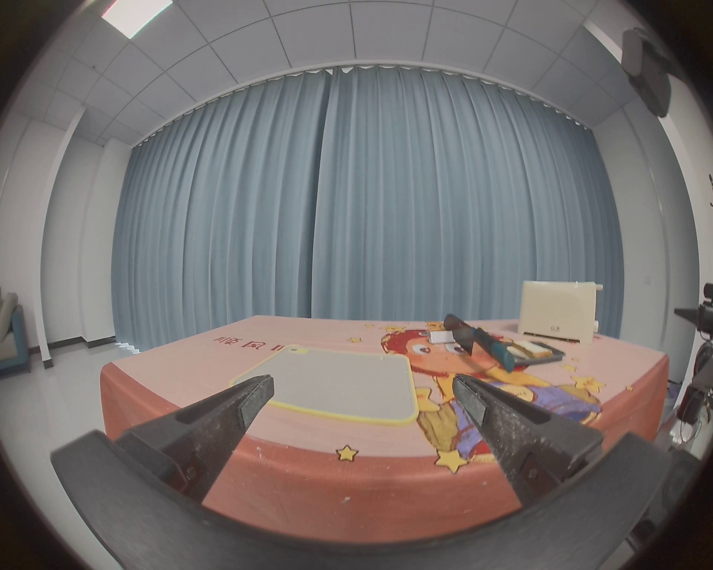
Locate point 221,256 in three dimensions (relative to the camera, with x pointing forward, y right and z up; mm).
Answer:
(1297, -1041, 220)

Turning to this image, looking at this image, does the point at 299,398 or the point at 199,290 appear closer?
the point at 299,398

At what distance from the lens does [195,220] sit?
128.8 centimetres

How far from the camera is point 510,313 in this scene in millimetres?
1140

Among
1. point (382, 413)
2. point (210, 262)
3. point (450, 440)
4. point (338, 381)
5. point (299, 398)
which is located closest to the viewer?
point (450, 440)

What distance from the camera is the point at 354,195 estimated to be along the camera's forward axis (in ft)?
3.894

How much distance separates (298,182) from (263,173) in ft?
1.045

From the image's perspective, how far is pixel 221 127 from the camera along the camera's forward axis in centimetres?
125.7

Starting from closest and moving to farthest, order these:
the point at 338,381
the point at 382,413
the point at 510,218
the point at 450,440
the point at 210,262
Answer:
the point at 450,440 → the point at 382,413 → the point at 338,381 → the point at 510,218 → the point at 210,262

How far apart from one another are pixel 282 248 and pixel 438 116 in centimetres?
157.3

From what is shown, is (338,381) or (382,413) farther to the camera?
(338,381)

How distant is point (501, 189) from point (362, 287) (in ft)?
4.068

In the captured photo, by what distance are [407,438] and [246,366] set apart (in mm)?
277

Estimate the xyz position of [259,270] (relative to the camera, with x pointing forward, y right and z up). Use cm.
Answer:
(126.6, -68.1, 10.4)

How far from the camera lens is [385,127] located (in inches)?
46.21

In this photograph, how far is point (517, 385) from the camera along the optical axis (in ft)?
0.716

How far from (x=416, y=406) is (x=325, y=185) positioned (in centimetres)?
129.5

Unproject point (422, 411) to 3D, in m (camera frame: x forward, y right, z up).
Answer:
(0.196, 0.077, -0.149)

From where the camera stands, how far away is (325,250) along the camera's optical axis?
1.207 metres

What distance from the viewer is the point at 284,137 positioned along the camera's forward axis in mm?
1202

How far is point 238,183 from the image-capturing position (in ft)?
4.016

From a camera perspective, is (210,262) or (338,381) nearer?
(338,381)

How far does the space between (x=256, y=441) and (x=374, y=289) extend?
1095mm
